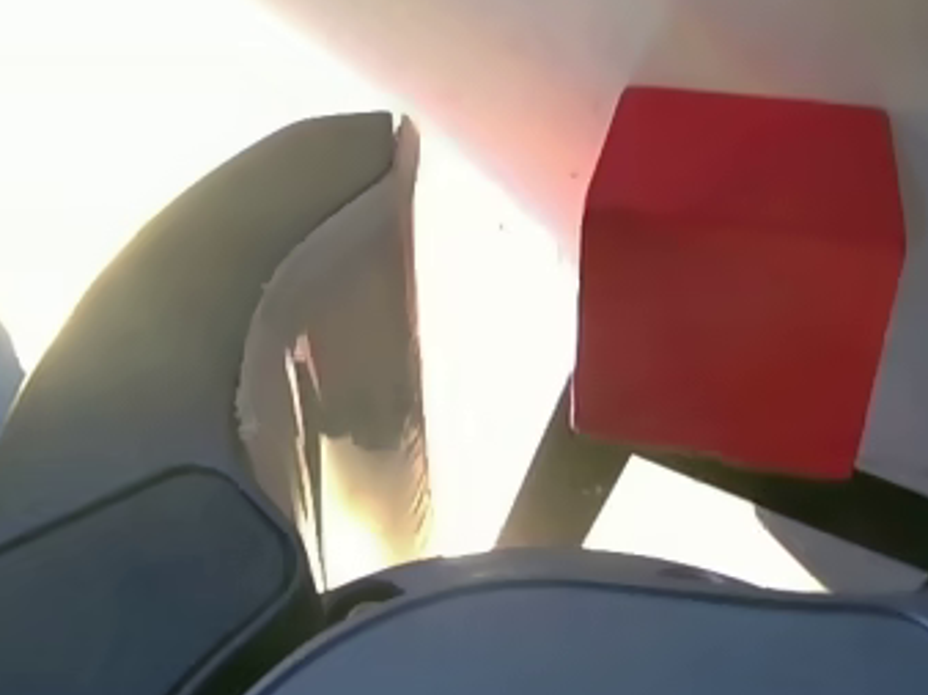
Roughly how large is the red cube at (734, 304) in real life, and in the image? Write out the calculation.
Real span ~ 5.4 cm
Edge pixels: (716, 455), (761, 98)
Span in pixels = sqrt((761 - 716)**2 + (455 - 98)**2) = 360 px
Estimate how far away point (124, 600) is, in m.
0.067
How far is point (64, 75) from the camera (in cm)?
20.8
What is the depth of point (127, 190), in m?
0.218
